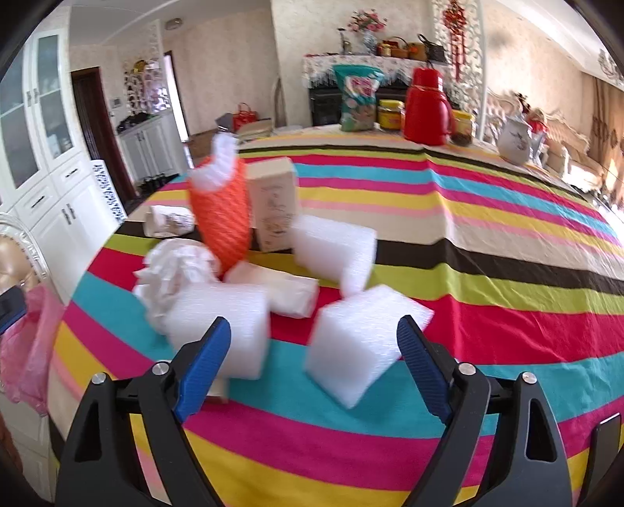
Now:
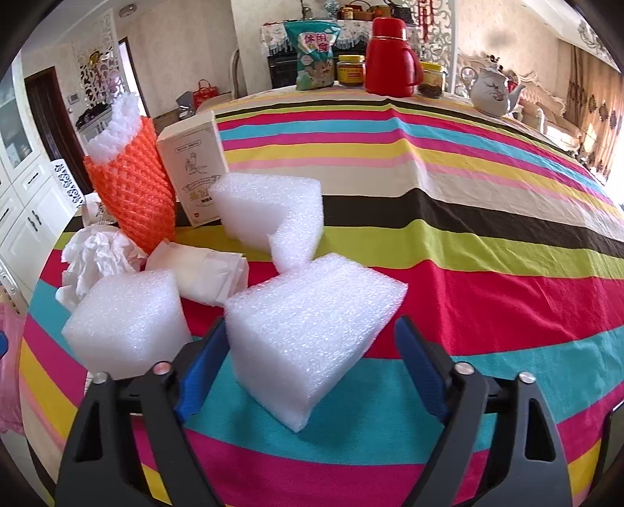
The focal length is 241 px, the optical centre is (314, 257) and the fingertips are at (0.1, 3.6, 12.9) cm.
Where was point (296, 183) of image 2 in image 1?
[360, 231]
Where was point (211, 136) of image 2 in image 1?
[291, 182]
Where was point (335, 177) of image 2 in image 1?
[381, 223]
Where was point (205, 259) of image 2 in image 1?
[285, 280]
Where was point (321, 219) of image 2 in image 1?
[374, 259]
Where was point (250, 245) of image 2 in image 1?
[318, 273]
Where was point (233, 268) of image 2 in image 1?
[310, 289]
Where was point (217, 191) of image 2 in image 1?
[297, 229]
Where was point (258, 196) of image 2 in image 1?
[331, 237]
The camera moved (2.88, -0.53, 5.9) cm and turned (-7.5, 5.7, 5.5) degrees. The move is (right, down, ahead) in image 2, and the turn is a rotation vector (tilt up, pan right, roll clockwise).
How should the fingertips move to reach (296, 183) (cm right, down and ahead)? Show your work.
Match in image 1: (360, 231)
Lens distortion: small
Corrected for the turn = (360, 231) rotated by (7.5, -5.7, -5.5) degrees = (332, 196)
Parallax in x = 332 - 296 = 36 px
Pixels from centre = 332 - 314 = 18 px
Depth = (focal length * move right - pixels from centre * move ahead) / parallax = (241 * 2.88 - 18 * 5.9) / 36 = (694.08 - 106.2) / 36 = 587.88 / 36 = 16.3 cm
Right of the camera ~ -1.2 cm
Down from the camera ~ -5.2 cm
From the fingertips = (right, down, depth) - fingertips = (-1.2, -5.2, 16.3) - (0.1, 3.6, 12.9) = (-1.3, -8.8, 3.4) cm
Would the fingertips close on that exact spot? no
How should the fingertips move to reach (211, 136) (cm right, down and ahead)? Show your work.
Match in image 1: (291, 182)
Lens distortion: too large to triangulate
Depth ~ 16.4 cm
Right of the camera ~ -8.3 cm
Down from the camera ~ -9.8 cm
From the fingertips = (right, down, depth) - fingertips = (-8.3, -9.8, 16.4) - (0.1, 3.6, 12.9) = (-8.4, -13.4, 3.5) cm
Would the fingertips close on that exact spot? no
